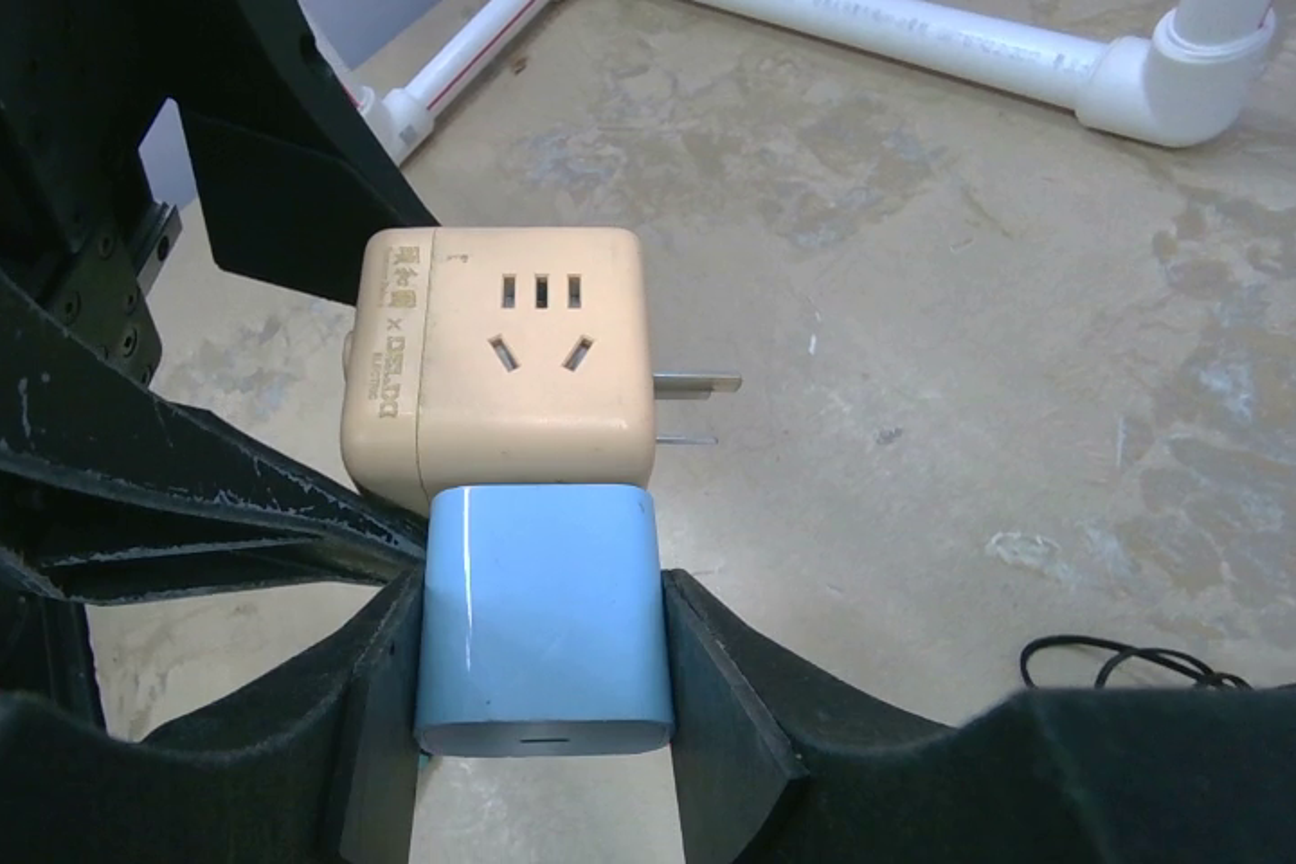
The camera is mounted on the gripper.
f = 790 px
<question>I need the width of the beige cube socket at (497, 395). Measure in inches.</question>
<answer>2.2</answer>
